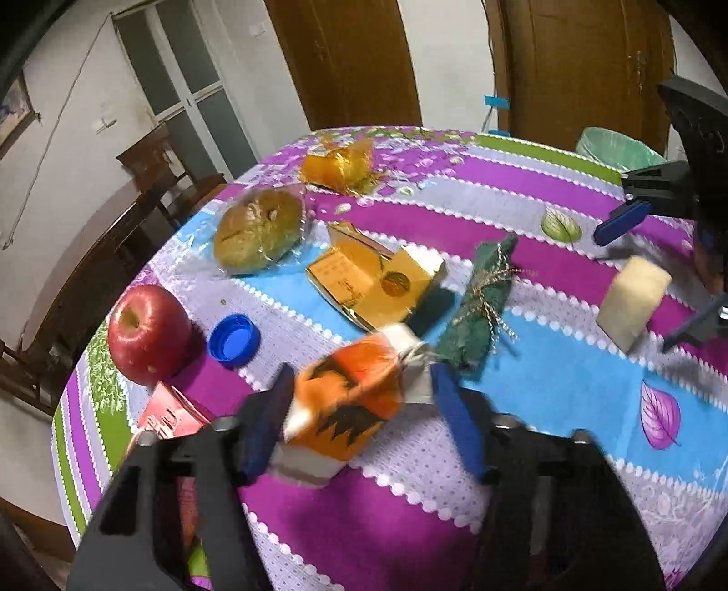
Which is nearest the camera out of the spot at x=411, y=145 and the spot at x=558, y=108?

I'd say the spot at x=411, y=145.

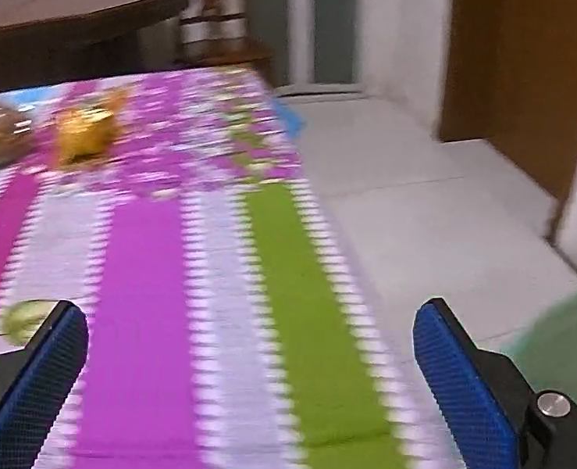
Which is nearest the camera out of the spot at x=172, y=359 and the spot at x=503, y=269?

I'd say the spot at x=172, y=359.

